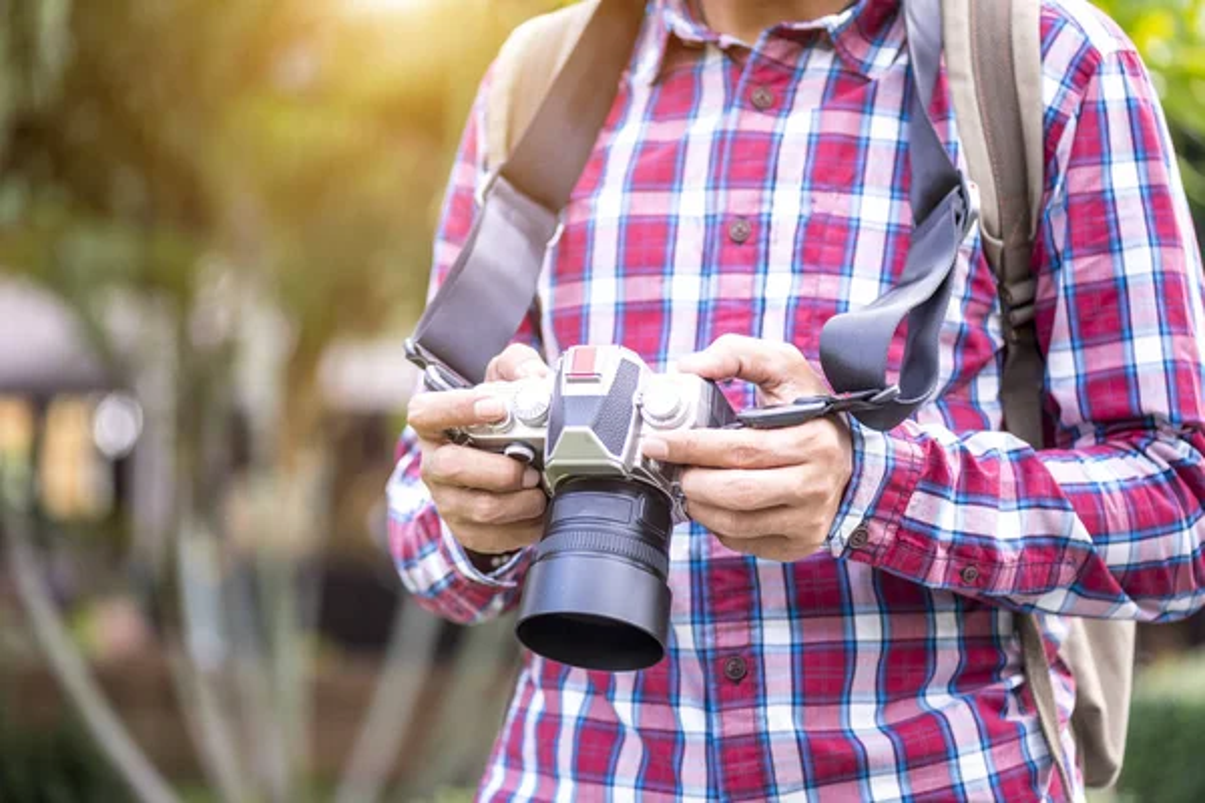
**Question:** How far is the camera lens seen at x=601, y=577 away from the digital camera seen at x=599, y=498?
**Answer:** ~1.8 inches

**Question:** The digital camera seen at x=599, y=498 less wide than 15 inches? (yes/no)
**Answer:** Yes

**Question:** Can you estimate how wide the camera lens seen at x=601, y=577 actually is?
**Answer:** ~2.6 inches

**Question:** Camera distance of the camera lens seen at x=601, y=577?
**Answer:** ~39.0 inches

